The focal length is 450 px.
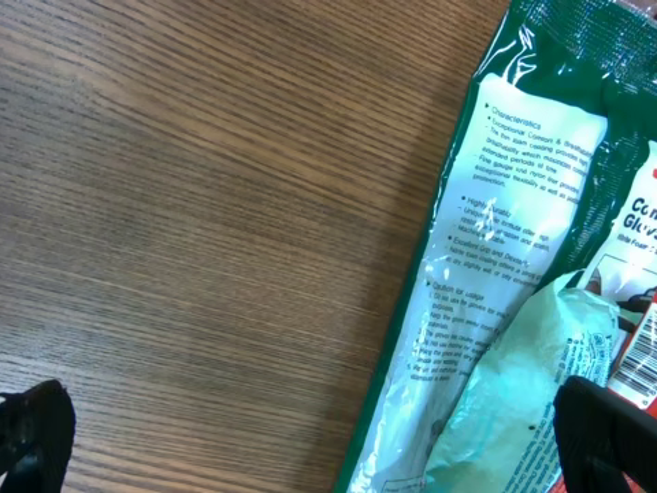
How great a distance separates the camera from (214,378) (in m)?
0.172

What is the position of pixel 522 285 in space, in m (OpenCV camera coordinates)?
(0.075, 0.015, 0.171)

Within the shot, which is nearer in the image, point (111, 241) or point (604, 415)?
point (604, 415)

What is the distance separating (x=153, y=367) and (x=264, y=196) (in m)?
0.077

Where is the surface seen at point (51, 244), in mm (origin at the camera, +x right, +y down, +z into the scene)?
(-96, -1, 152)

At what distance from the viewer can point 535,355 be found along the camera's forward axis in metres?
0.148

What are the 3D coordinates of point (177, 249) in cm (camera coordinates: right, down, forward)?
(-5.5, 0.1, 16.0)

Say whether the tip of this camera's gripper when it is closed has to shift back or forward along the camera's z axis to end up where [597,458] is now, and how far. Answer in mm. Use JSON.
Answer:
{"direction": "back", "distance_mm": 19}

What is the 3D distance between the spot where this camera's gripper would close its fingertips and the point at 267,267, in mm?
79

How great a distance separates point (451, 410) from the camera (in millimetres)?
177

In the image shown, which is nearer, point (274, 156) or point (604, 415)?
point (604, 415)

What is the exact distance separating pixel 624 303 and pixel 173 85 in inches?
7.74

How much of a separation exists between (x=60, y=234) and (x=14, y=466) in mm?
98

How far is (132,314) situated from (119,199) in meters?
0.042

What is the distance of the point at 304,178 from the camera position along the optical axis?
0.535ft

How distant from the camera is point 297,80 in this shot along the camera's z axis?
0.512 feet

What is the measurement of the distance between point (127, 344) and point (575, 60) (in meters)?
0.195

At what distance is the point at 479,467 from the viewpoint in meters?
0.163

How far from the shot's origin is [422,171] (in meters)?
0.171

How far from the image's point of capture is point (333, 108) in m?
0.160

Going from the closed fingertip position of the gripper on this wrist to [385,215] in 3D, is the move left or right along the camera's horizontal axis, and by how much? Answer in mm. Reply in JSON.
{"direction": "right", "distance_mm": 24}

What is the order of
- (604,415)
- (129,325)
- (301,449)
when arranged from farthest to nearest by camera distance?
(301,449), (129,325), (604,415)

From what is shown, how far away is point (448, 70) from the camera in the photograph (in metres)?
0.165

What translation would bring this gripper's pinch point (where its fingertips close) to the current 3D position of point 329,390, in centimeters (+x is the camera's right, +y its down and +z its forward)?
(0.2, 2.5, 8.7)

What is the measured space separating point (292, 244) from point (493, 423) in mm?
99

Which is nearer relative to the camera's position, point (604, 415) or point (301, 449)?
point (604, 415)

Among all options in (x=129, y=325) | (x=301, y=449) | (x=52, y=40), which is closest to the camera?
(x=52, y=40)
